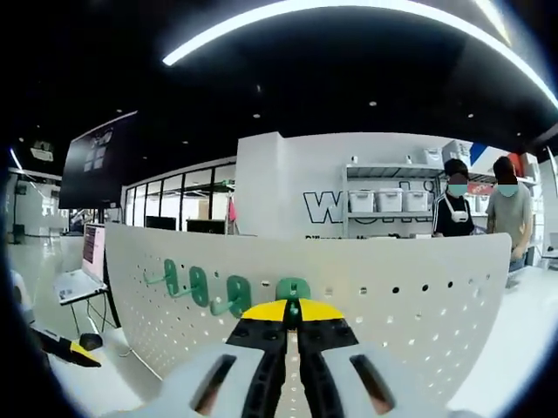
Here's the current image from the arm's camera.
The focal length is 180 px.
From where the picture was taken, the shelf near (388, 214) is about 183.7 cm away.
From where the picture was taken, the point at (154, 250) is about 19.3 cm away.
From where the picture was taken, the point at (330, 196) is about 257.7 cm away.
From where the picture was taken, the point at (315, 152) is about 269.0 cm away.
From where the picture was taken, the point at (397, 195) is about 178.2 cm away.
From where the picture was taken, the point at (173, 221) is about 273.4 cm away.
